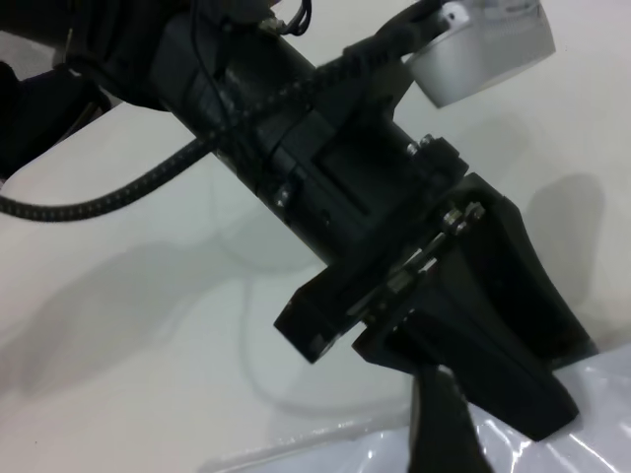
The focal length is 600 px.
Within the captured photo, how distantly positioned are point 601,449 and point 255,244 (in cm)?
24.6

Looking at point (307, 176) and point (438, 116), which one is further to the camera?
point (438, 116)

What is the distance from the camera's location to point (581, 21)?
401 millimetres

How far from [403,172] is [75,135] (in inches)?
23.82

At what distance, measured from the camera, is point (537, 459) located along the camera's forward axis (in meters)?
0.232

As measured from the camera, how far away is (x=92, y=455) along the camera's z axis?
352mm

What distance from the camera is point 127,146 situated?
0.615 meters

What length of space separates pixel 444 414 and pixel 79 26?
20.5cm

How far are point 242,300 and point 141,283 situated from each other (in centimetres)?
10.4

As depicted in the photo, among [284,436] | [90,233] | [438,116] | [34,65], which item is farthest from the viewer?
[34,65]

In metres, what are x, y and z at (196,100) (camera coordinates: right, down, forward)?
(-0.043, -0.053, 0.226)

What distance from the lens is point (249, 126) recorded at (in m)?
0.205

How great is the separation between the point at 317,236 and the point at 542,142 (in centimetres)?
19.9

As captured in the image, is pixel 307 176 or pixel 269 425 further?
pixel 269 425

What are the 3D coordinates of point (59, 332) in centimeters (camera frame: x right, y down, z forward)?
(-18.7, 6.8, 45.2)

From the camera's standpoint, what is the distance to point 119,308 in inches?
17.12

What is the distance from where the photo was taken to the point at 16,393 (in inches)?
16.81

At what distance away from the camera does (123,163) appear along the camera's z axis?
0.595 metres

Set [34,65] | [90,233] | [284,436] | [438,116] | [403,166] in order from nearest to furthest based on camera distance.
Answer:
[403,166]
[284,436]
[438,116]
[90,233]
[34,65]

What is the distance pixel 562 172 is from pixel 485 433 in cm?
15.2

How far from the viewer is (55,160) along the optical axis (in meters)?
0.683

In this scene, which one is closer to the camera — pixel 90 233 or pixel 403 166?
pixel 403 166

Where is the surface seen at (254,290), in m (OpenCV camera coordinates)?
(-0.035, 0.031, 0.379)
